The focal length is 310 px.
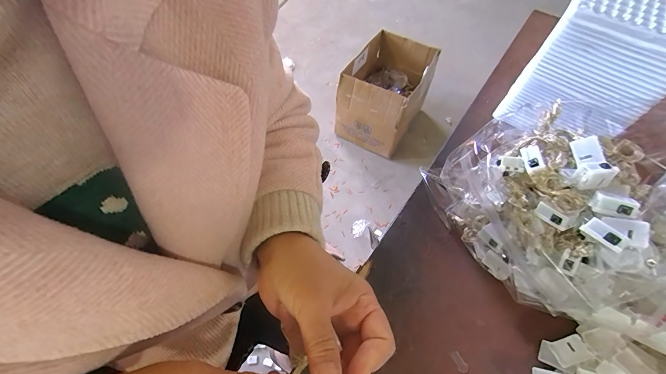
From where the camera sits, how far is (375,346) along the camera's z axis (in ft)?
0.693

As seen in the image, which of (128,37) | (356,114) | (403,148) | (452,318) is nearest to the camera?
(128,37)

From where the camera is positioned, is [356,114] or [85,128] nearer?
[85,128]

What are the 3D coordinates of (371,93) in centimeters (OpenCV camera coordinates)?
(14.1, -33.7, 113.5)

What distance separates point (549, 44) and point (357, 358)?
0.412 metres

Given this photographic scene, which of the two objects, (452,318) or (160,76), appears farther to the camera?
(452,318)

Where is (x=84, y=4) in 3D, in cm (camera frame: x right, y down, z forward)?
(-10.9, -8.0, 13.7)

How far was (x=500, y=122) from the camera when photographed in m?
0.341

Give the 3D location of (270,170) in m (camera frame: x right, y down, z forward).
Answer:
(-0.060, -0.016, 0.300)

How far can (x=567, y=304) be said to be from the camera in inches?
10.38

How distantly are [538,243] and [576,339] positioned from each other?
0.098 m

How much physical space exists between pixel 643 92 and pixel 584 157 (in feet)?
0.494

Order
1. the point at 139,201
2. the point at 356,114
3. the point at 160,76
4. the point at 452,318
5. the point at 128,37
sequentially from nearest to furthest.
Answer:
the point at 128,37 → the point at 160,76 → the point at 139,201 → the point at 452,318 → the point at 356,114

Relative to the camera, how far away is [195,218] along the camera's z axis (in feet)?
0.736

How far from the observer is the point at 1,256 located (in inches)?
5.30

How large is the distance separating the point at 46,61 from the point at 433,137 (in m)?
1.389

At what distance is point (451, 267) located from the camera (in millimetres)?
335

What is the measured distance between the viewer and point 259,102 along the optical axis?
0.241m

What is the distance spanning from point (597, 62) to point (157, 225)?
0.458m

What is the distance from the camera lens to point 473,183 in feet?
0.958

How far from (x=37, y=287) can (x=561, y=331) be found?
0.400 metres

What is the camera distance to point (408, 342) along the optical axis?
299 mm
